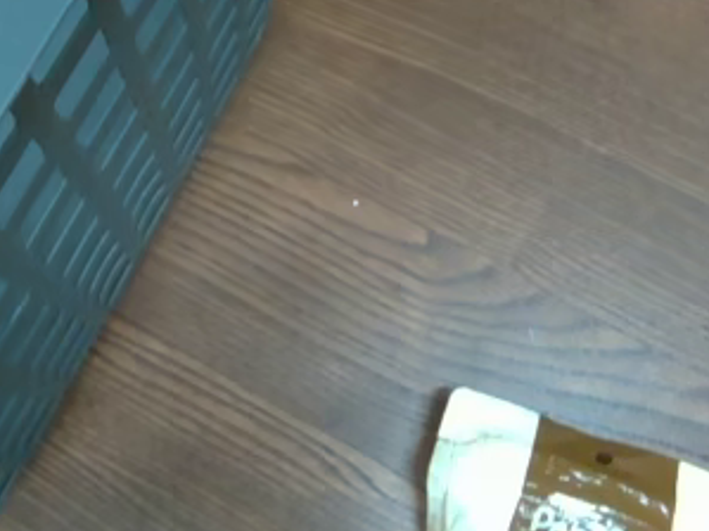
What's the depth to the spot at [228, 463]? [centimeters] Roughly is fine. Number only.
39
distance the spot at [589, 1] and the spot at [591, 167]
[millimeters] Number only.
105
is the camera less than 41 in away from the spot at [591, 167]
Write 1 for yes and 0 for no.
1
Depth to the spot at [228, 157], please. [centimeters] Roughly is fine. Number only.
43
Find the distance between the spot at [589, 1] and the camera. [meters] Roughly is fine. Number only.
0.46
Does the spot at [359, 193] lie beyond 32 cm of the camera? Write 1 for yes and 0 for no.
1
